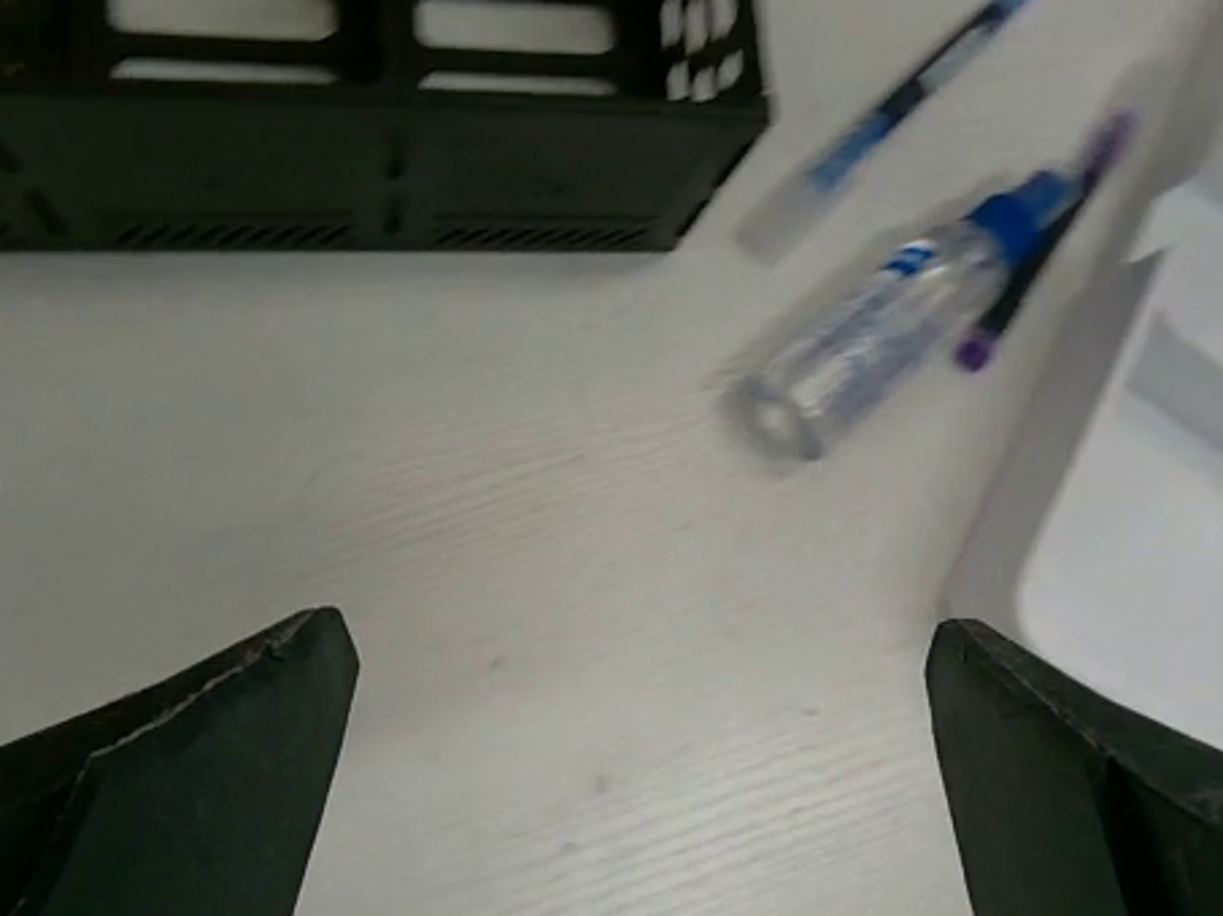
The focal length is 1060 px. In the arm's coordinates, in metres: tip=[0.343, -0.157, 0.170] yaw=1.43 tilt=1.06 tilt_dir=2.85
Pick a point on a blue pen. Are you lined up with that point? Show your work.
Blue pen: pixel (811, 193)
Going straight down, the gripper lands at: (515, 661)
Error right in the picture ≈ 0.086 m
Error up in the picture ≈ 0.146 m
Picture right, in the arm's axes = (cos(yaw), sin(yaw)) = (cos(1.43), sin(1.43)) = (0.140, 0.990)
Picture up, in the arm's axes = (-sin(yaw), cos(yaw)) = (-0.990, 0.140)
Move = error right * picture right + error up * picture up = 0.086 * (0.140, 0.990) + 0.146 * (-0.990, 0.140) = (-0.133, 0.106) m
New position = tip + move = (0.343, -0.157) + (-0.133, 0.106) = (0.210, -0.051) m
Distance to move = sqrt((-0.133)^2 + 0.106^2) = 0.170 m
Lined up (within 0.02 m)? 0.170 >= 0.02, so no
